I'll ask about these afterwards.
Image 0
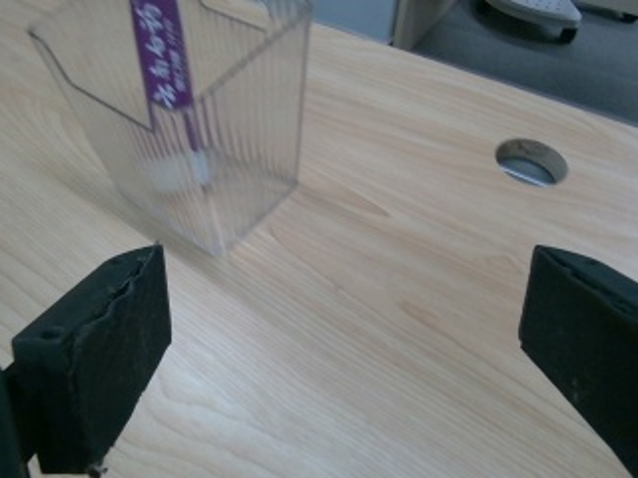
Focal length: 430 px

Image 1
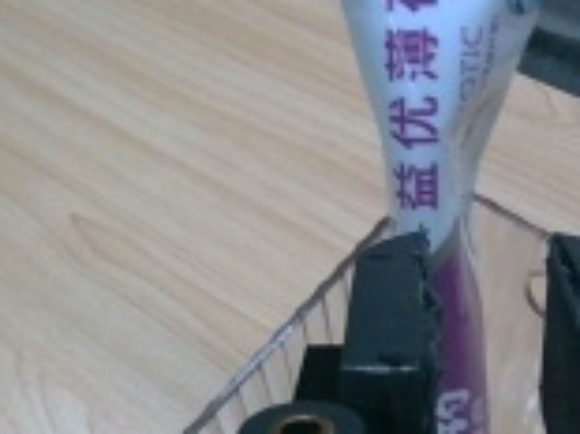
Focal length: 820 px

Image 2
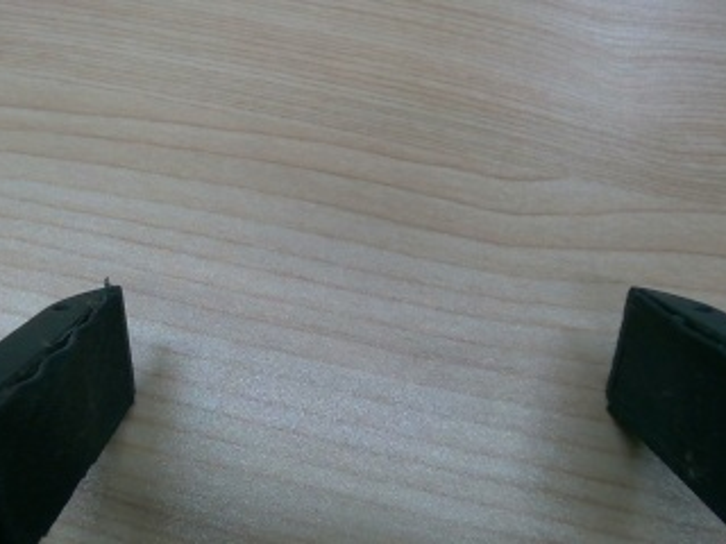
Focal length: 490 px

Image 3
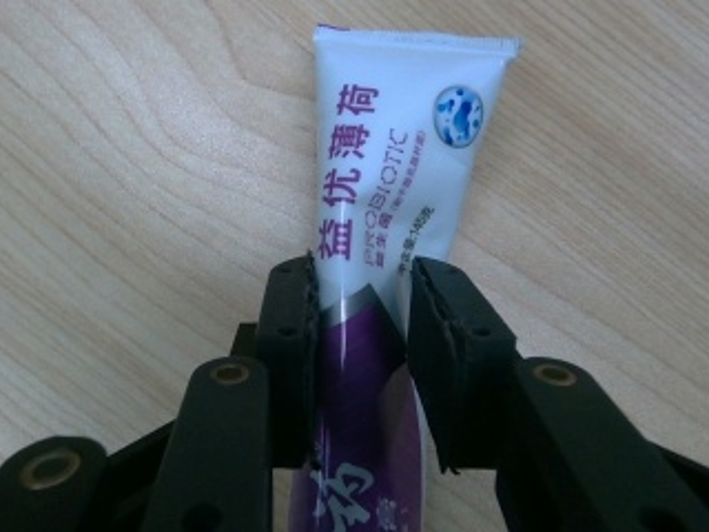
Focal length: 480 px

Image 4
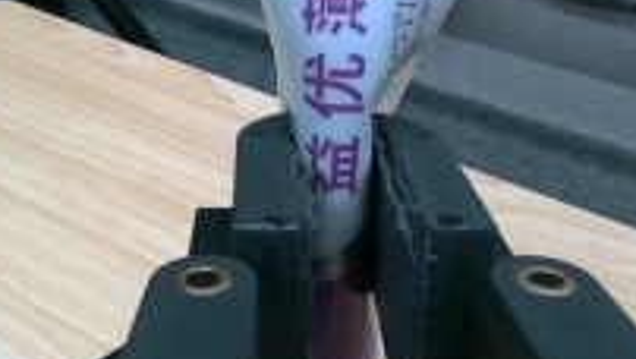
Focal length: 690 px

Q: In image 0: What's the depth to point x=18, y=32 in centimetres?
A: roughly 40.7cm
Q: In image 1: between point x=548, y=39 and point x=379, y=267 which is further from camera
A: point x=548, y=39
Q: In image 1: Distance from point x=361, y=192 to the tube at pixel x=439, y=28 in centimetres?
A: roughly 24.9cm
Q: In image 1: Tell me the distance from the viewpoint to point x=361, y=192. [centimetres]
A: roughly 33.5cm
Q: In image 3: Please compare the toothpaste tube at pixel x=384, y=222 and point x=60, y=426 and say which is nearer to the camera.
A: the toothpaste tube at pixel x=384, y=222
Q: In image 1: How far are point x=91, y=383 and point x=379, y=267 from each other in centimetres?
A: roughly 21.1cm
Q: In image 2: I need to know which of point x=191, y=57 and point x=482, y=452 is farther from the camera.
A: point x=191, y=57
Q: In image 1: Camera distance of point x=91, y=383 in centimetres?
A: roughly 28.3cm
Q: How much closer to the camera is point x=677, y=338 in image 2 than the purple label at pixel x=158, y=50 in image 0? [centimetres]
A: 15.0cm
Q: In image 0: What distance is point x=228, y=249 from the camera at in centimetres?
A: roughly 25.5cm
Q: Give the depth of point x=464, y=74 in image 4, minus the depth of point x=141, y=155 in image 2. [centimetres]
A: 133.9cm
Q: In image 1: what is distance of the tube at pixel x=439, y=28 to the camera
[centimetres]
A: roughly 8.7cm
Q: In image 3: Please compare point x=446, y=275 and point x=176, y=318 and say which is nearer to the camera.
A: point x=446, y=275
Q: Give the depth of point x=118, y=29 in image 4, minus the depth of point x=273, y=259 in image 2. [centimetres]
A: 129.8cm
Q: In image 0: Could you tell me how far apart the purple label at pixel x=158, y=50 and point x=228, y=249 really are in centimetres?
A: roughly 11.4cm
